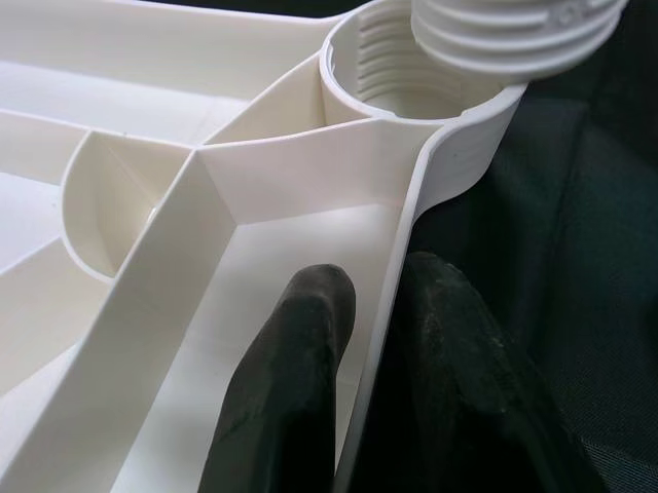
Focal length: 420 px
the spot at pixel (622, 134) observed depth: 14 cm
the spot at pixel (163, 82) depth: 18 cm
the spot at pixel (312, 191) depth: 13 cm
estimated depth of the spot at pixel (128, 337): 11 cm
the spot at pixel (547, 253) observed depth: 12 cm
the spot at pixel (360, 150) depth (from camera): 11 cm
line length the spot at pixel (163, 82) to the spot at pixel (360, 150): 11 cm
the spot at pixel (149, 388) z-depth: 12 cm
